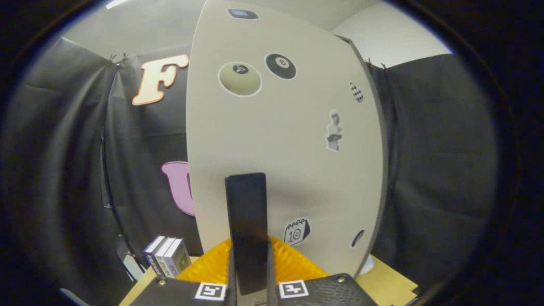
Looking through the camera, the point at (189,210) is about 0.622 meters away.
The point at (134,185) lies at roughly 0.557 meters from the camera.
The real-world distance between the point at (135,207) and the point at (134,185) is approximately 0.123 meters.
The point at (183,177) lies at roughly 0.623 meters from the camera.
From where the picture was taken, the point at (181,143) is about 0.623 meters away.
